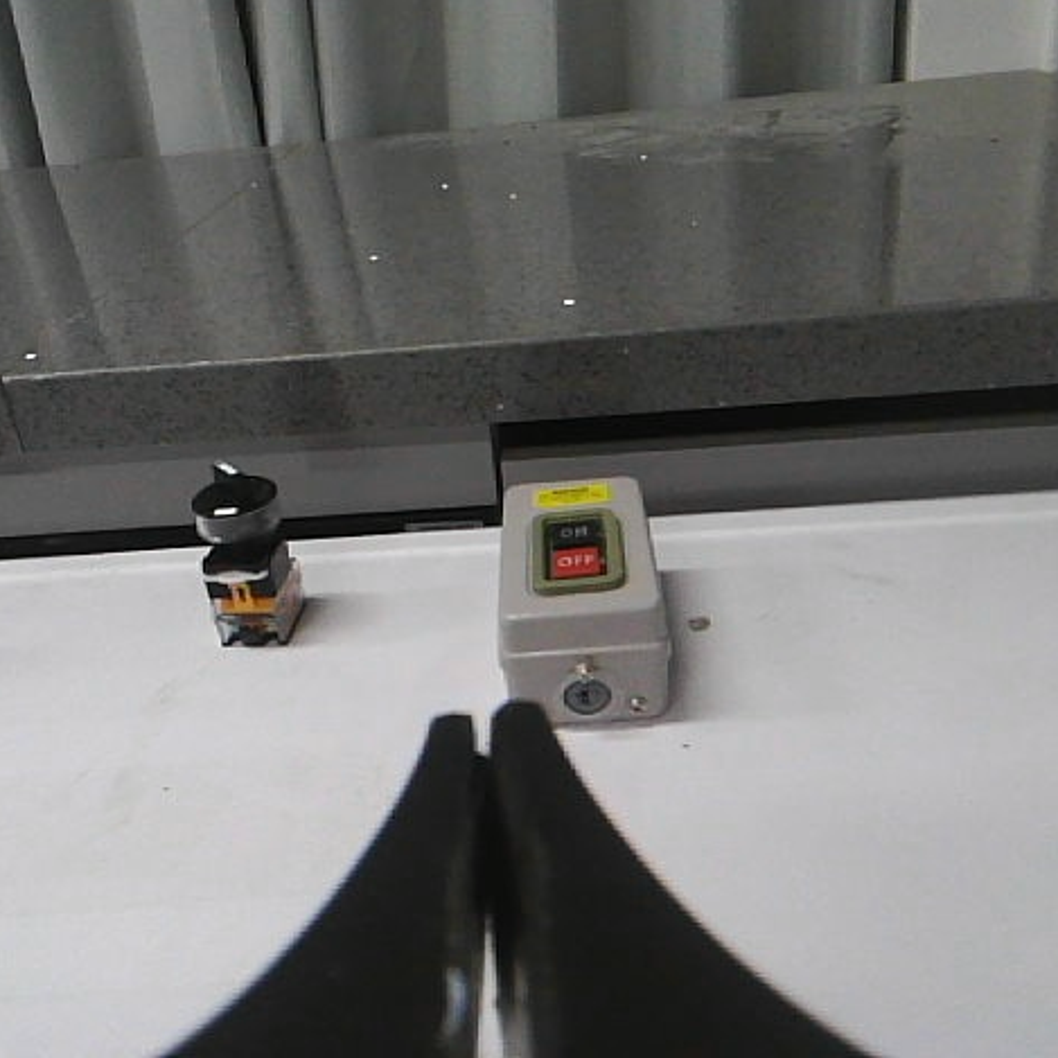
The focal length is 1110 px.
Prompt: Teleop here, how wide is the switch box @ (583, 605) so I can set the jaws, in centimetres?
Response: 5.6 centimetres

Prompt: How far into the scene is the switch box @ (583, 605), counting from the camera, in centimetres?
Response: 37.7 centimetres

